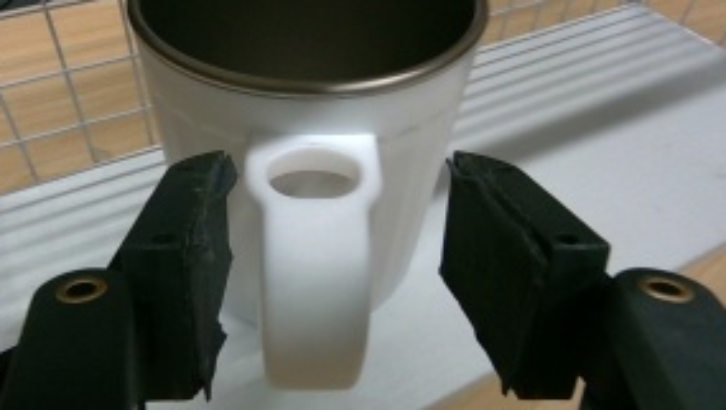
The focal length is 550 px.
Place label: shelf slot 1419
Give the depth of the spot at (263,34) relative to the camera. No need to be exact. 176 mm
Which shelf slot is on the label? The label gives shelf slot 1419.
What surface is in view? There is a white surface with wood-toned areas around it.
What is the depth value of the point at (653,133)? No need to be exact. 273 mm
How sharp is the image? Slightly soft and low resolution.
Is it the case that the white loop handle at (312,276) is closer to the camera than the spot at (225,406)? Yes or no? yes
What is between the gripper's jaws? The handle of the white mug is between the two black jaws.
